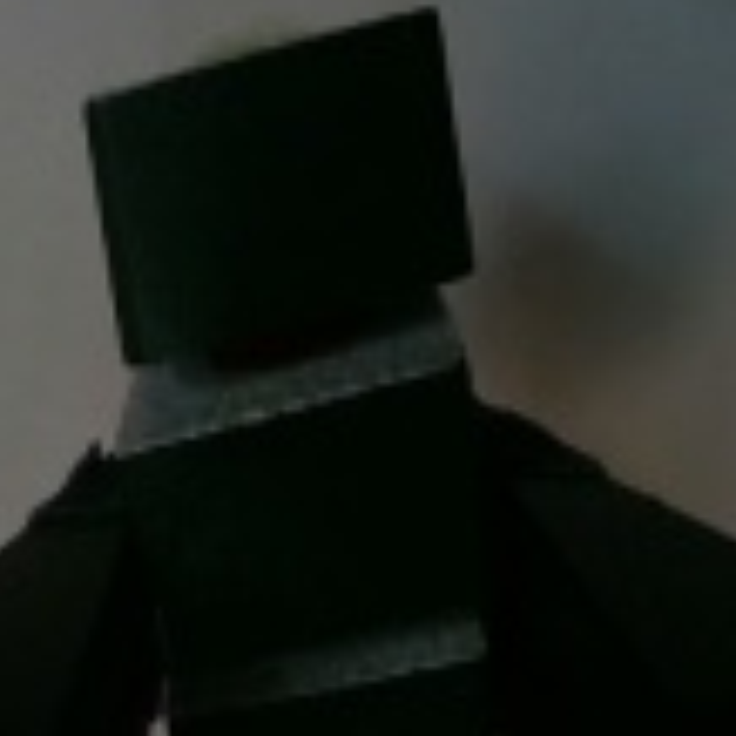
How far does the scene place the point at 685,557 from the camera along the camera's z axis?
0.10 m

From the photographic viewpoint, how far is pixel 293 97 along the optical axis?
0.10 meters

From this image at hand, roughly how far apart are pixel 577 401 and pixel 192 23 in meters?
0.10

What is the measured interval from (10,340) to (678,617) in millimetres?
201

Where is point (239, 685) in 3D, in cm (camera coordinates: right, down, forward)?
(-1.3, 2.3, 10.3)

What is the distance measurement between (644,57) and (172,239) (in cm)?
11.5

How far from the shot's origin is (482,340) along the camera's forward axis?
0.690 ft

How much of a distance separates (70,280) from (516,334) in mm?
105

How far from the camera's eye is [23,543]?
0.10 meters

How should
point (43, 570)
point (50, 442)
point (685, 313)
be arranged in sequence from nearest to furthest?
point (43, 570), point (685, 313), point (50, 442)

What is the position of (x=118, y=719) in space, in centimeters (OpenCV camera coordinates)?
(-2.5, 2.6, 10.3)

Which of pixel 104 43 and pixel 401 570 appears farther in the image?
pixel 104 43

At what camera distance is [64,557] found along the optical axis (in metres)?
0.10

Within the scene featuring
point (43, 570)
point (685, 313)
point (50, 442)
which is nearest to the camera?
point (43, 570)

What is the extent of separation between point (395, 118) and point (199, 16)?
0.416 feet

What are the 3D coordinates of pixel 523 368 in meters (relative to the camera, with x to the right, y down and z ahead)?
(0.030, 0.000, 0.208)

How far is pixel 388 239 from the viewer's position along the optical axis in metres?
0.10

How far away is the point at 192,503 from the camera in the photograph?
0.10 meters

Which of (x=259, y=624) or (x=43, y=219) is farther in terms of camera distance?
(x=43, y=219)

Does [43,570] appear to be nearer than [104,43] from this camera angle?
Yes

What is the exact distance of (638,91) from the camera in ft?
0.62

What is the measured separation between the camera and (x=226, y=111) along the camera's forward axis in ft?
0.32
